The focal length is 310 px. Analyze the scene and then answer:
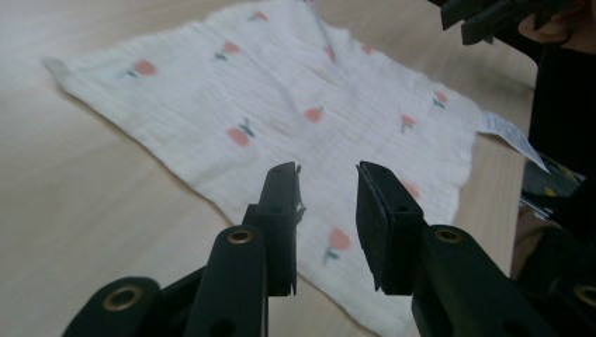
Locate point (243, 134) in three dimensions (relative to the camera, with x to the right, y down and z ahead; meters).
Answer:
(-0.040, -0.025, 0.224)

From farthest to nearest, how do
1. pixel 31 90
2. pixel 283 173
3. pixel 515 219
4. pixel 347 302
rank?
1. pixel 515 219
2. pixel 31 90
3. pixel 347 302
4. pixel 283 173

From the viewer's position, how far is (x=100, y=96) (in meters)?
0.210

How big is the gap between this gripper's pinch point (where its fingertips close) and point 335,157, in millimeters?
120

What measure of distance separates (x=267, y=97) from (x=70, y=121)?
0.138 metres

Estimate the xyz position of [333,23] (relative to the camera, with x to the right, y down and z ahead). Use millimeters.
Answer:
(43, -175, 366)

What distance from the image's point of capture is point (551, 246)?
31.9 cm

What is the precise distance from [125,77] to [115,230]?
0.124 metres

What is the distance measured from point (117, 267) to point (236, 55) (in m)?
0.202

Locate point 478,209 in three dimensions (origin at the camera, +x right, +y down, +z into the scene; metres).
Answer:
(0.143, 0.033, 0.241)

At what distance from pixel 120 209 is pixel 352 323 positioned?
0.465 ft

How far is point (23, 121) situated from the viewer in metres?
0.183

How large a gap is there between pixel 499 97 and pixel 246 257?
0.406 meters

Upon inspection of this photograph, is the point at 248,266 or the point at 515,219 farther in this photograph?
the point at 515,219

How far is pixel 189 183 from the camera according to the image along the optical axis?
18.8 cm

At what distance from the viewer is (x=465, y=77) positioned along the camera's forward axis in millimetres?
371

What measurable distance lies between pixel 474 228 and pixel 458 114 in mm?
140

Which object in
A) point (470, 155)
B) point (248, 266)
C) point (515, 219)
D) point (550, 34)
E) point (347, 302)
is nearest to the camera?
point (248, 266)

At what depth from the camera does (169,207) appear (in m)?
0.176

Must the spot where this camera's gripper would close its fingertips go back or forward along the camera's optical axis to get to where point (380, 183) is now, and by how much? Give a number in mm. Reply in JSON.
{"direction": "back", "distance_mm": 22}

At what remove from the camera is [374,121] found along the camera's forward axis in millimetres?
272

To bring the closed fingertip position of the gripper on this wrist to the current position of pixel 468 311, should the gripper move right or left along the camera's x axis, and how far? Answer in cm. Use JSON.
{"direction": "right", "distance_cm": 1.9}

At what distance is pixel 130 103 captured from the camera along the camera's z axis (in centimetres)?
21.3

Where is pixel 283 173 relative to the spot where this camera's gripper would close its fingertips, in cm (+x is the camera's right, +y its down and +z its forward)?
(-1.5, -0.6, -1.3)

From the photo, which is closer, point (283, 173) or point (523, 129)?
point (283, 173)

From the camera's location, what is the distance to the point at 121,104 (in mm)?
210

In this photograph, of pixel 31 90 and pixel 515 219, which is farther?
pixel 515 219
